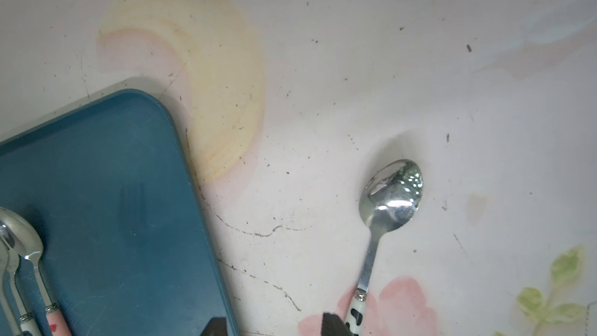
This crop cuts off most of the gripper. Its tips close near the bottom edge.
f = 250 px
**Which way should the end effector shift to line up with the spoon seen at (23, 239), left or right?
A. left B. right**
A

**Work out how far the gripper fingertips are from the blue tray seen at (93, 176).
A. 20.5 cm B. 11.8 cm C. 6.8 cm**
A

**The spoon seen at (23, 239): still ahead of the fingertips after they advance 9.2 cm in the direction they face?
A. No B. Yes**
B

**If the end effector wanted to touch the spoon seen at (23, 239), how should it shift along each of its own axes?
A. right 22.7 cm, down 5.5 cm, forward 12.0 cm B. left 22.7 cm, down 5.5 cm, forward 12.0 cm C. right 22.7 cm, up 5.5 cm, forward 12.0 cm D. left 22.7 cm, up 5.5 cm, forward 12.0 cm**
B

